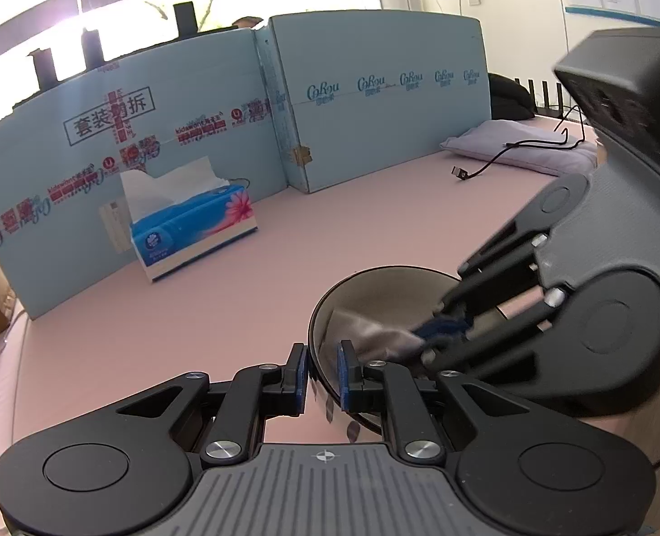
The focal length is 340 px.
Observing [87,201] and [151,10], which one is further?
[151,10]

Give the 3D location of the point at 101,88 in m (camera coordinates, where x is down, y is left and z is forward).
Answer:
(-0.240, 0.302, 0.326)

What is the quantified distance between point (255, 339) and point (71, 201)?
336 mm

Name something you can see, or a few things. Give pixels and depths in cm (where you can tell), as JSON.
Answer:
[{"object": "black cable", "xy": [485, 168]}, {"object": "crumpled grey cloth", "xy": [371, 335], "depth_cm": 17.5}, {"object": "dark-rimmed bowl", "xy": [394, 281], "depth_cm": 19.8}, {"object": "blue tissue box", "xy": [190, 226], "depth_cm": 37.5}]

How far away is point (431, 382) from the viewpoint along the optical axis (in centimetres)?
10.3

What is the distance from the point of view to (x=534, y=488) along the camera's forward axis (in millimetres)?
41

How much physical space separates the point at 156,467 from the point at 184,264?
0.382 metres

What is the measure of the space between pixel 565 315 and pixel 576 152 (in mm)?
516

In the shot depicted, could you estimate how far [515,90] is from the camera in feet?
2.633

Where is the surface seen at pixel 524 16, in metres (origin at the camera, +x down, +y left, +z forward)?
(-1.528, -1.189, 1.367)

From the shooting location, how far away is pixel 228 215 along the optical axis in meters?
0.400

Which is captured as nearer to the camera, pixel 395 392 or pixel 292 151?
pixel 395 392

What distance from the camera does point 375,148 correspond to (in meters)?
0.537

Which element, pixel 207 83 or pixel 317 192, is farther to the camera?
pixel 317 192

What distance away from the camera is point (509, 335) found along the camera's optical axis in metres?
0.109

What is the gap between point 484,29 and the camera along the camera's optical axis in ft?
5.322

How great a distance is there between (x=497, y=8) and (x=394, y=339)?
7.756 feet

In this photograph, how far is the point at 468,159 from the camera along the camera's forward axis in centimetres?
55.0
